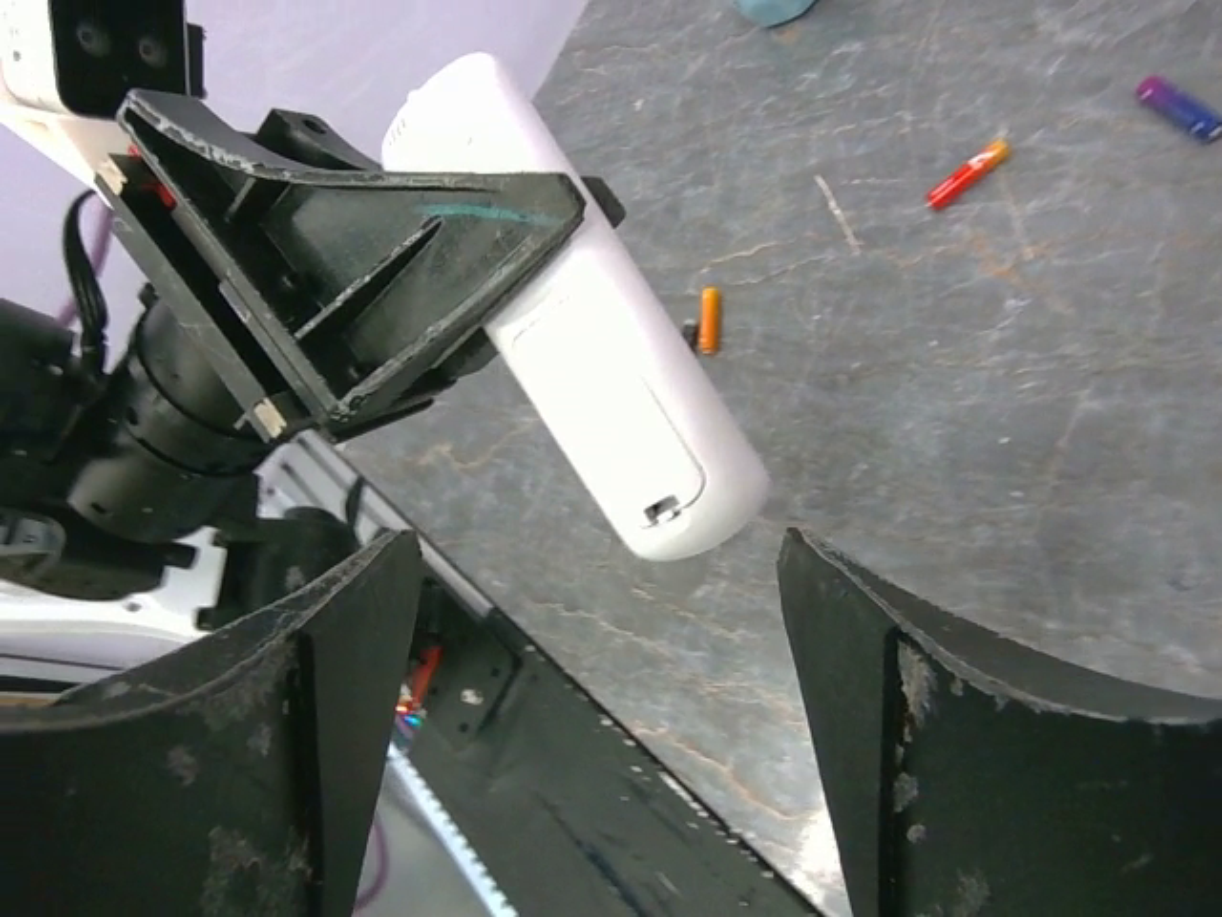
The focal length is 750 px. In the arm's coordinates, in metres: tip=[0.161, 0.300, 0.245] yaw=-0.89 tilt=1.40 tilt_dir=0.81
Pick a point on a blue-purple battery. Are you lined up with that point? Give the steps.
Blue-purple battery: at (1159, 94)
Where the gripper would land, going straight down: (939, 698)
Error right in the picture ~ 0.152 m
Error up in the picture ~ 0.245 m
Picture right, in the arm's axes = (cos(yaw), sin(yaw)) = (cos(-0.89), sin(-0.89)) = (0.629, -0.777)
Picture up, in the arm's axes = (-sin(yaw), cos(yaw)) = (0.777, 0.629)
Move = error right * picture right + error up * picture up = 0.152 * (0.629, -0.777) + 0.245 * (0.777, 0.629) = (0.286, 0.036) m
Goal = tip + move = (0.161, 0.300) + (0.286, 0.036) = (0.447, 0.336) m
Distance to move = sqrt(0.286**2 + 0.036**2) = 0.288 m
Lined up (within 0.02 m)? 0.288 >= 0.02, so no
